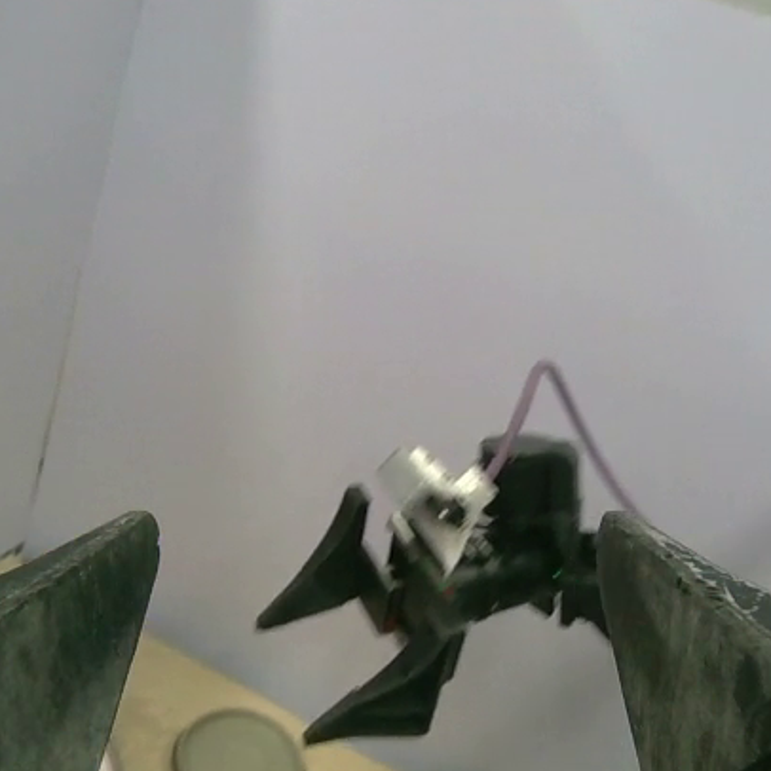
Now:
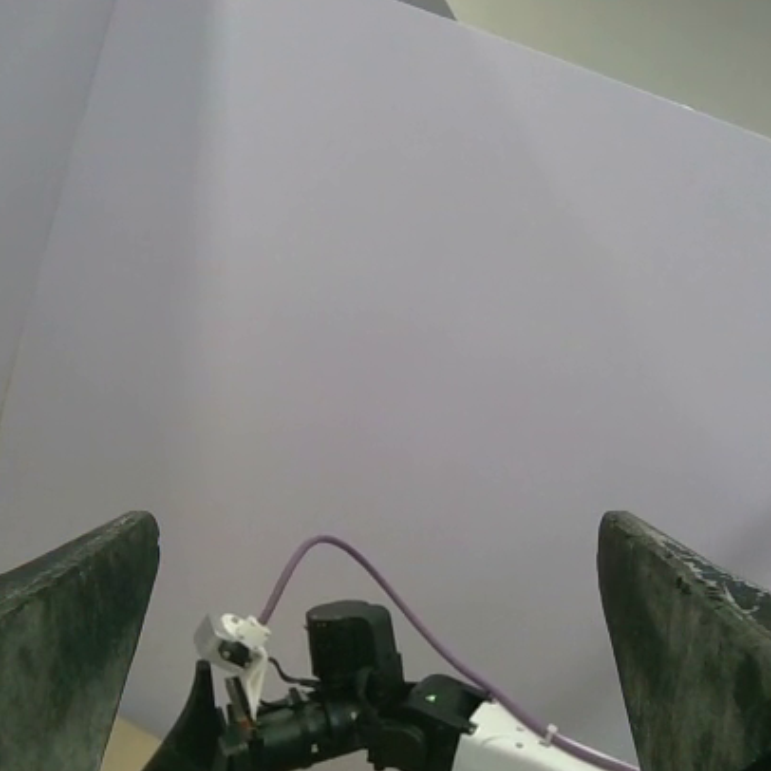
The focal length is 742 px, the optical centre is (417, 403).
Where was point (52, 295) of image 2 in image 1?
[108, 242]
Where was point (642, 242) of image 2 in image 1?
[717, 169]
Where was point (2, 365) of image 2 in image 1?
[63, 314]
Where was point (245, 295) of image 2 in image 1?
[300, 237]
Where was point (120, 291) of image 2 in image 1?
[175, 236]
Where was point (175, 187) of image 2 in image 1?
[226, 126]
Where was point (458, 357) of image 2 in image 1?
[519, 297]
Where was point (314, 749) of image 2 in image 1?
moved
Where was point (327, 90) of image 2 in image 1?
[380, 17]
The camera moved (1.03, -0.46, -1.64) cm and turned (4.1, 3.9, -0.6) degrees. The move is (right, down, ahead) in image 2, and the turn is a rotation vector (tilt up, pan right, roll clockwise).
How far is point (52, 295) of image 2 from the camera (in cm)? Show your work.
In image 1: (108, 242)
Lens distortion: small
Without the rotation = (108, 242) rotated by (-4.1, -3.9, 0.6) degrees = (53, 289)
Disparity in y = 289 − 295 = -6 px, too small to triangulate
Estimated depth ≈ 92.6 cm
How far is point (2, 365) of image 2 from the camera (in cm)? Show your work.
In image 1: (63, 314)
Lens distortion: small
Without the rotation = (63, 314) rotated by (-4.1, -3.9, 0.6) degrees = (2, 361)
Disparity in y = 361 − 365 = -4 px, too small to triangulate
Estimated depth ≈ 94.5 cm
